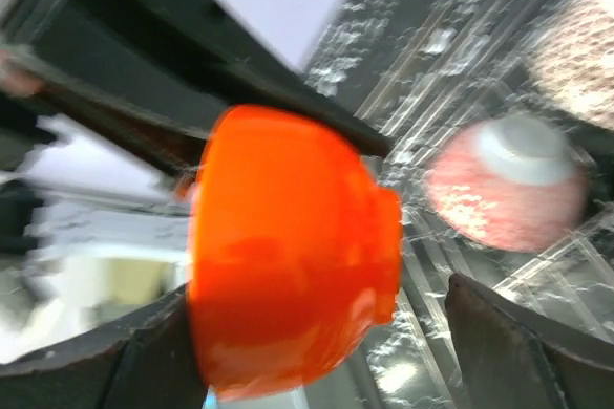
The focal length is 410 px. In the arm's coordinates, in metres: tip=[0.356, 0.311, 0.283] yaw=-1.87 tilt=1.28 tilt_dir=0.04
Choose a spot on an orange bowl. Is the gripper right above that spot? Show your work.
Orange bowl: at (289, 253)
Spot straight below the gripper: (593, 304)
Offset right in the image ≈ 0.020 m (measured in the arm's xy plane; from this camera angle, the point appears left of the landing spot)
Offset up in the image ≈ 0.002 m
Image right, in the arm's axes = (cos(yaw), sin(yaw)) = (cos(-1.87), sin(-1.87)) = (-0.295, -0.956)
Image up, in the arm's axes = (-sin(yaw), cos(yaw)) = (0.956, -0.295)
Move = offset right · image right + offset up · image up = 0.020 · (-0.295, -0.956) + 0.002 · (0.956, -0.295) = (-0.004, -0.020) m
Target = tip + move = (0.356, 0.311) + (-0.004, -0.020) = (0.352, 0.291) m
Length of the move = √((-0.004)² + (-0.020)²) = 0.02040 m
Lined up (within 0.02 m)? 0.02040 ≥ 0.02, so no
